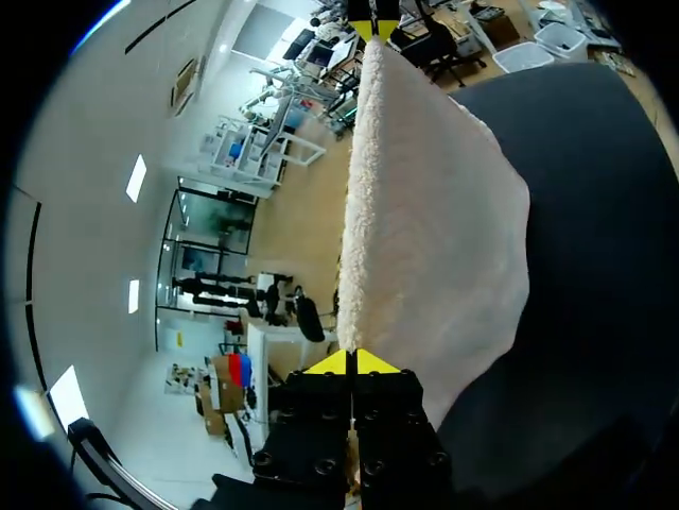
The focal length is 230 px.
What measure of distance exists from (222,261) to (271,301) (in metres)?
2.37

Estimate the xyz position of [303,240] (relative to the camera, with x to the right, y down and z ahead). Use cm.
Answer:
(-50.7, -25.6, 251.2)

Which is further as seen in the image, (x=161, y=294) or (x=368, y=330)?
(x=161, y=294)

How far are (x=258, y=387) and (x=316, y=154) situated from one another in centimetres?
259.5

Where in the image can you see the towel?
(424,223)

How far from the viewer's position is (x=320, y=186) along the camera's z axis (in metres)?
2.45

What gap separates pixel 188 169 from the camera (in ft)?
8.50

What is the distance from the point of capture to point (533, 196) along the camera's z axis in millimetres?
320

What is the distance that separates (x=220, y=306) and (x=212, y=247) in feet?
6.91

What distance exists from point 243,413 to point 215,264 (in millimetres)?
3232

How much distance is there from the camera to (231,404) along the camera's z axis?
71.57 inches

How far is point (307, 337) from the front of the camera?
1.16m

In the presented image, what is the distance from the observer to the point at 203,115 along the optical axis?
8.199 feet

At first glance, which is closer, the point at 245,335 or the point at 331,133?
the point at 331,133

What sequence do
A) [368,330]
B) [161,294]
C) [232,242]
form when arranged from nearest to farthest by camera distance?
[368,330], [161,294], [232,242]

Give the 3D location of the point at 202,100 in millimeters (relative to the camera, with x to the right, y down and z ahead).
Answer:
(-2452, -2725, 2400)

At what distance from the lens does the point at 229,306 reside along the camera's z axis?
90.15 inches

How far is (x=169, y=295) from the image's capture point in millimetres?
3148
